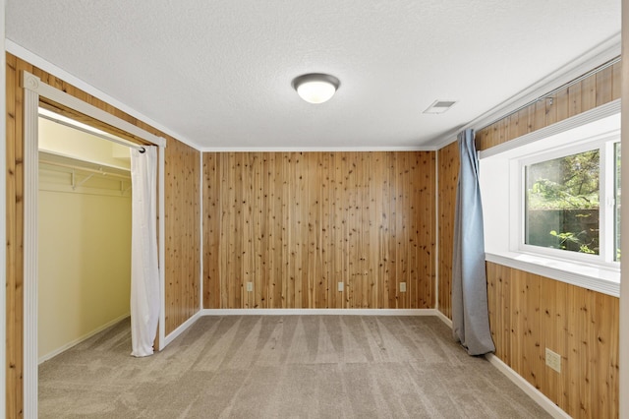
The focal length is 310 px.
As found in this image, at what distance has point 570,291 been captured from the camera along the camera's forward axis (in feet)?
6.81

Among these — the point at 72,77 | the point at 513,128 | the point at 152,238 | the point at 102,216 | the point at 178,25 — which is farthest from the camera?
the point at 102,216

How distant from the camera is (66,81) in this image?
2066 mm

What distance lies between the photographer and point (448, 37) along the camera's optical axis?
1630 mm

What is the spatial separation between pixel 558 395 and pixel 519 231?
1.46m

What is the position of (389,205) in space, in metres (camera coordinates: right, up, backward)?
(1.06, 0.06, -4.36)

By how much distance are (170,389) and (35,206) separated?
5.55 ft

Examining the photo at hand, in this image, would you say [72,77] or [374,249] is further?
[374,249]

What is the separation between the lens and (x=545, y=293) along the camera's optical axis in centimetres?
230

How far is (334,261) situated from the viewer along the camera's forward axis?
4359 mm

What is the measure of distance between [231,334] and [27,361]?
206 centimetres

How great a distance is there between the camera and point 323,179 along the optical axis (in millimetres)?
4379

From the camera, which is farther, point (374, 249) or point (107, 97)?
point (374, 249)

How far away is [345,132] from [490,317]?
2.40m

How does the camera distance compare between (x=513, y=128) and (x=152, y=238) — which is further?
(x=152, y=238)

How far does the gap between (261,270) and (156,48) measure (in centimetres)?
318

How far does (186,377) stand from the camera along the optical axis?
2682mm

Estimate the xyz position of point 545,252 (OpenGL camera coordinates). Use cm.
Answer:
(206, -38, -275)

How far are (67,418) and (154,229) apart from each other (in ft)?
5.22

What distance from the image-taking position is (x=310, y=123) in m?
3.19

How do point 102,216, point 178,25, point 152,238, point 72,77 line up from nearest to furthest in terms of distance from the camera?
point 178,25, point 72,77, point 152,238, point 102,216

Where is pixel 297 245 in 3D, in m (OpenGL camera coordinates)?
(-0.24, -0.51, -4.37)

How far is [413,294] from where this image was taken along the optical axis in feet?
14.2
